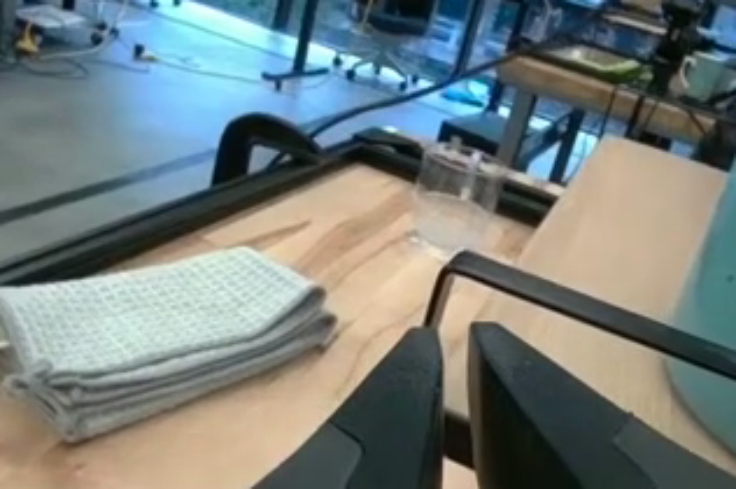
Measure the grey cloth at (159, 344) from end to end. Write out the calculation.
Real size: about 17.8 cm
Edges: (8, 370), (332, 315)
Apparent size = sqrt((332 - 8)^2 + (370 - 315)^2) = 329 px
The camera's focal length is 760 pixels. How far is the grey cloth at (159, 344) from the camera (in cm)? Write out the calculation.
Distance from the camera = focal length * real size / apparent size = 760 * 17.8 / 329 = 41.1 cm
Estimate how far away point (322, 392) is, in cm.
42.0
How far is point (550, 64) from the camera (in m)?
2.230
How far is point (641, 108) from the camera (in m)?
2.029
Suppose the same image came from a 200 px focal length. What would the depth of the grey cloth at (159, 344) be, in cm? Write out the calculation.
Distance from the camera = focal length * real size / apparent size = 200 * 17.8 / 329 = 10.8 cm
